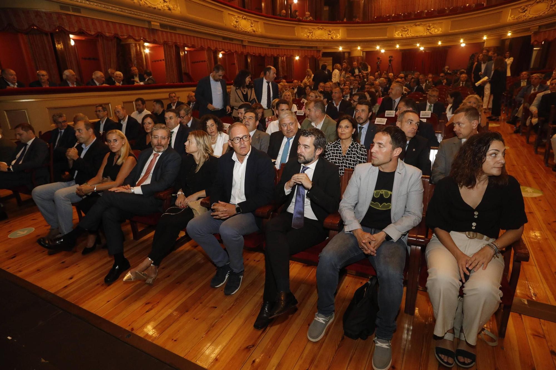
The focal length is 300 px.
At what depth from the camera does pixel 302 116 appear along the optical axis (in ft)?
18.8

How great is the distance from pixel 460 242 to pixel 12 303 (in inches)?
120

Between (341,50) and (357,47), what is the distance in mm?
900

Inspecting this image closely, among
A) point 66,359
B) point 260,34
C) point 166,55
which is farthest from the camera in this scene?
point 260,34

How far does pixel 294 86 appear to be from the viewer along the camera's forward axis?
12883mm

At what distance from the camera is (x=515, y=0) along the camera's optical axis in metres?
12.2

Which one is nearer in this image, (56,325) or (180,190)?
(56,325)

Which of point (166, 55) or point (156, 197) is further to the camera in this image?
point (166, 55)

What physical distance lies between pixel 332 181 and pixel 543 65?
14.5 m

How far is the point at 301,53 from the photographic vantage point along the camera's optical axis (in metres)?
15.8

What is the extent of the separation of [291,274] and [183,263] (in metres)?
1.03

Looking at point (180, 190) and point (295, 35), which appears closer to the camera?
point (180, 190)

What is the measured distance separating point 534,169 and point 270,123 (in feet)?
13.3

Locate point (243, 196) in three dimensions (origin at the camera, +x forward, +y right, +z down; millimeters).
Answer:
(2549, -290, 100)

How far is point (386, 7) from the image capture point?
61.7 ft

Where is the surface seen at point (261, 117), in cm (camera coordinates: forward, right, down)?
(497, -27, -110)

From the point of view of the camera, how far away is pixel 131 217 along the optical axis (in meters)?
2.92

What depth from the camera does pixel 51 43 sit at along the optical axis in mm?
7379

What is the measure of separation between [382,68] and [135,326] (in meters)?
20.3

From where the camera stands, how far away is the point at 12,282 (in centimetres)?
246

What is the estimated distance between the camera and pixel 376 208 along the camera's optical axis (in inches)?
81.0

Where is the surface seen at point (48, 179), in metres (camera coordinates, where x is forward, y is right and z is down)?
(3.86, -2.91, -0.07)

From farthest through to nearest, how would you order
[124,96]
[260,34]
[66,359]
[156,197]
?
[260,34] > [124,96] > [156,197] > [66,359]
